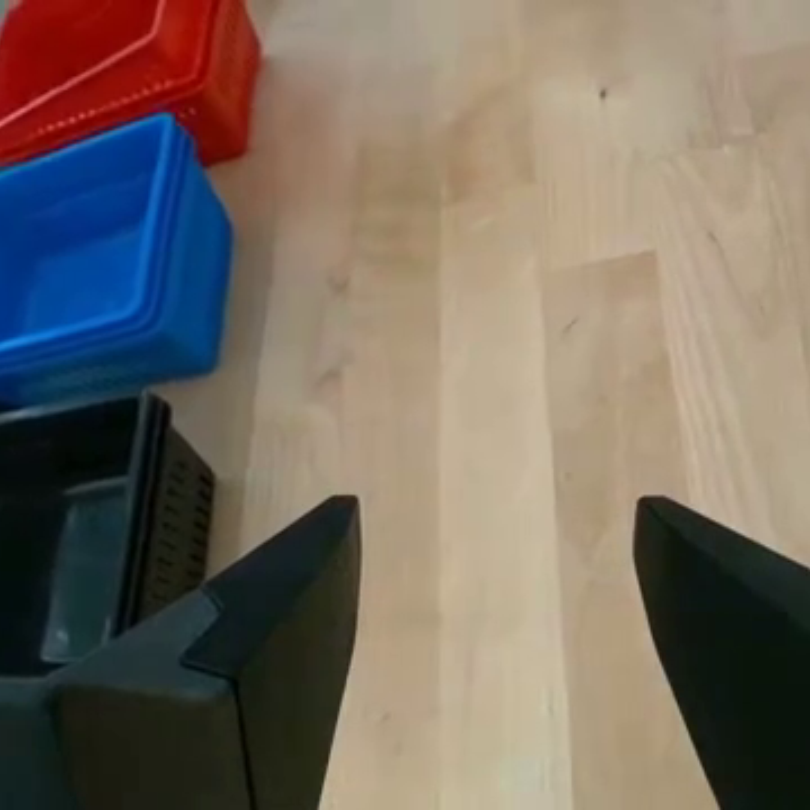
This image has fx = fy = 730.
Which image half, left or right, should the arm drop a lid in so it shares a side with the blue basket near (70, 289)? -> Left.
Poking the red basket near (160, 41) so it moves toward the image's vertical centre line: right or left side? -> Left.
